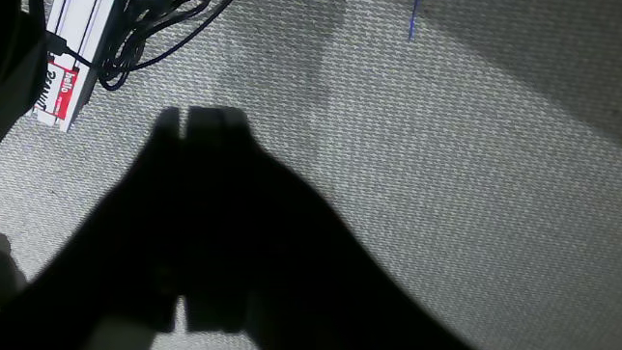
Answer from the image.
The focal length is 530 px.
Does the surface at 160,35 fall at a range of less than 100 centimeters from the camera?
A) Yes
B) No
A)
What's the depth of the frame leg at 94,6 in this frame?
A) 31.3 centimeters
B) 83.6 centimeters
C) 51.2 centimeters
D) 19.2 centimeters
C)
I want to know how far the surface at 168,33 is from the camera.
A) 236.3 centimeters
B) 117.1 centimeters
C) 58.0 centimeters
C)
Is the surface at 77,72 less than 30 centimeters out from the lens?
A) Yes
B) No
B)
